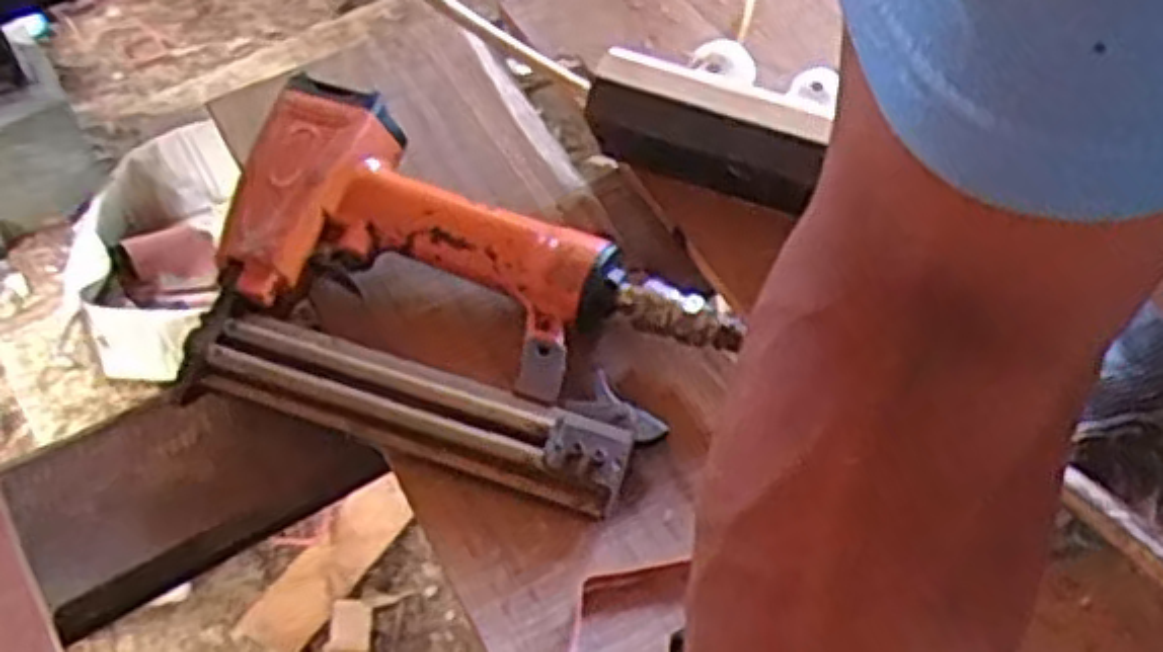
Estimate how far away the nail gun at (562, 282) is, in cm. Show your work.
Opposite edges: (236, 185), (743, 343)
Real size: about 25.1 cm
Size in the image = sqrt((743 - 236)^2 + (343 - 185)^2) = 531 px
Focal length: about 1210 px
Distance = focal length * real size / size in the image = 1210 * 25.1 / 531 = 57.2 cm
